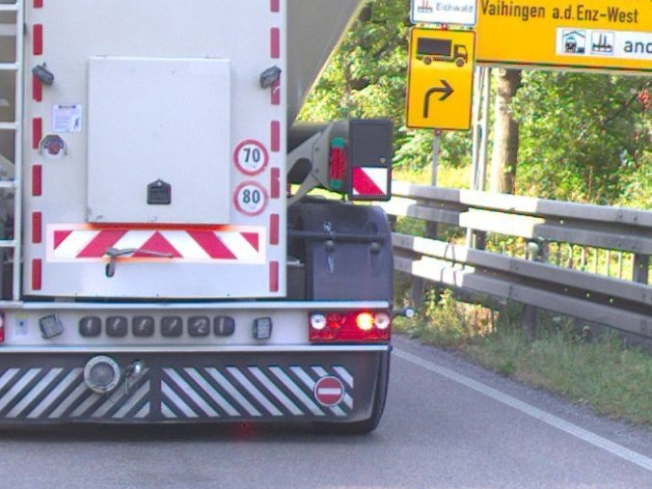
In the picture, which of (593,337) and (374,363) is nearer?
(374,363)

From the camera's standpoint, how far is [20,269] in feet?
55.2

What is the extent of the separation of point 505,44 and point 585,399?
9424 millimetres

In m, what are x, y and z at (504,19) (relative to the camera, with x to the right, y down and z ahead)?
(1.58, -1.97, 29.11)

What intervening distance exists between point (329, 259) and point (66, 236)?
6.23 ft

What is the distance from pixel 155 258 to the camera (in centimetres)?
1667

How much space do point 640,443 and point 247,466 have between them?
259cm

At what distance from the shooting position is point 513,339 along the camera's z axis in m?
24.2

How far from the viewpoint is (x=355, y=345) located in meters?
16.8

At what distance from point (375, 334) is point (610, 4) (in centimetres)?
1513

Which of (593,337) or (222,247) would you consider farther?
(593,337)

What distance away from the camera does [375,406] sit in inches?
666

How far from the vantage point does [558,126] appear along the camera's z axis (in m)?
45.5

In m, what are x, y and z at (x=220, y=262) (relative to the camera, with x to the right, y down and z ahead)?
(-0.54, 0.09, 16.74)

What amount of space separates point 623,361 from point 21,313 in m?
6.28

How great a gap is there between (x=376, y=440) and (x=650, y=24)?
14621 millimetres

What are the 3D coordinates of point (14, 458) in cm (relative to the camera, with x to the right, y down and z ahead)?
(-153, 105, 1637)

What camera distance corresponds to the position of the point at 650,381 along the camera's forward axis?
2040cm

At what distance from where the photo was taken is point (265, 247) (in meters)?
16.8

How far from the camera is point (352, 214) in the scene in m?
17.4
